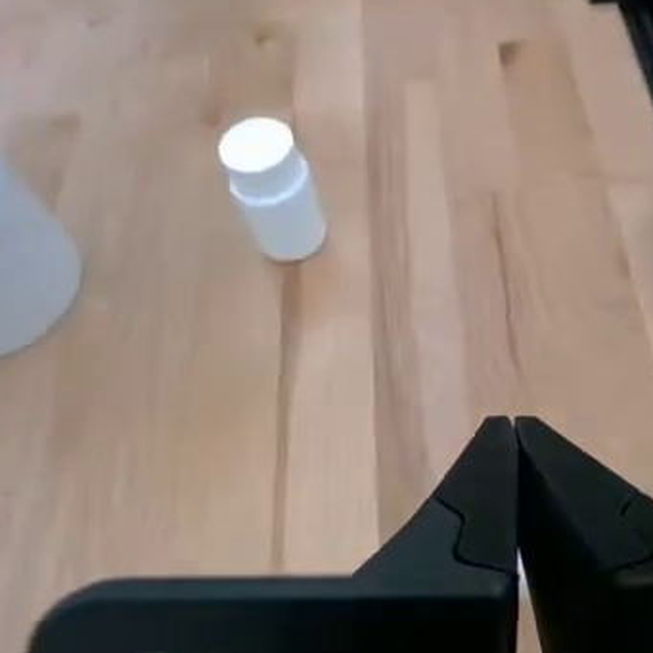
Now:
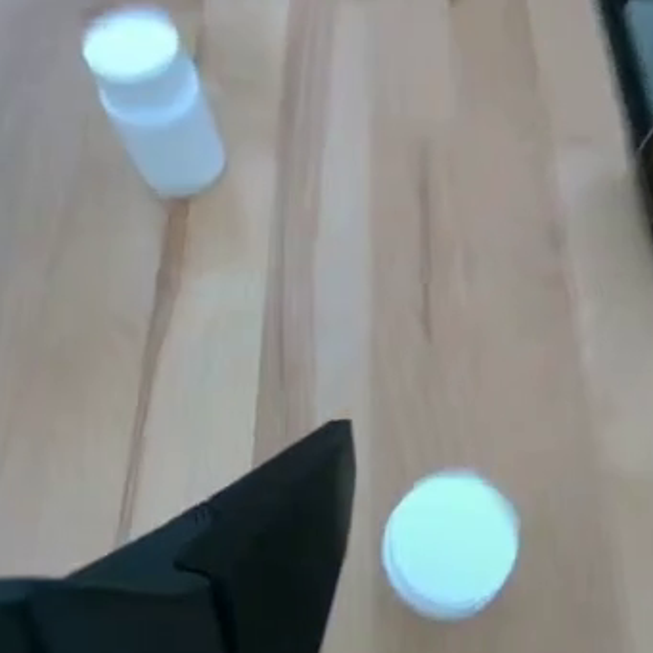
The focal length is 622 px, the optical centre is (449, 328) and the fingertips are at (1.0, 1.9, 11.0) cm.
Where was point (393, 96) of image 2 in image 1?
[463, 158]
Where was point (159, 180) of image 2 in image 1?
[276, 249]
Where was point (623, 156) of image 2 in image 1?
out of view
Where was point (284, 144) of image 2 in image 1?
[374, 208]
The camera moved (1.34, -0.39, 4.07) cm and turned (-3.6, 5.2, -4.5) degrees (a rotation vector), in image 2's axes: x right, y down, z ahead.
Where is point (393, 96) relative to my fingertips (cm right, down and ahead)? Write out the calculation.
Same point in image 1: (463, 158)
Lens distortion: small
Without the rotation = (463, 158) rotated by (3.6, -5.2, 4.5) degrees = (421, 114)
Shift in x = 421 - 393 = 28 px
Pixels from centre = 421 - 449 = -28 px
Depth = (focal length · move right - pixels from centre · move ahead) / shift = (622 · 1.34 - (-28) · 4.07) / 28 = (833.48 - (-113.96)) / 28 = 947.44 / 28 = 33.8 cm
Right of the camera = (x - centre x) · depth / focal length = (393 - 449) · 33.8 / 622 = -3.0 cm
Down from the camera = (y - centre y) · depth / focal length = (96 - 328) · 33.8 / 622 = -12.6 cm
From the fingertips = (right, down, depth) - fingertips = (-3.0, -12.6, 33.8) - (1.0, 1.9, 11.0) = (-4.0, -14.5, 22.8) cm
Would the fingertips close on that exact spot? no
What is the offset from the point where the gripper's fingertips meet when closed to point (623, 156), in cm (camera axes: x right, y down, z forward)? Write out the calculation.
Same point in image 1: out of view, so can't triangulate
Depth ≈ 32.9 cm
Right of the camera = (x - centre x) · depth / focal length = (623 - 449) · 32.9 / 622 = 9.2 cm
Down from the camera = (y - centre y) · depth / focal length = (156 - 328) · 32.9 / 622 = -9.1 cm
From the fingertips = (right, down, depth) - fingertips = (9.2, -9.1, 32.9) - (1.0, 1.9, 11.0) = (8.2, -11.0, 21.9) cm
Would the fingertips close on that exact spot? no
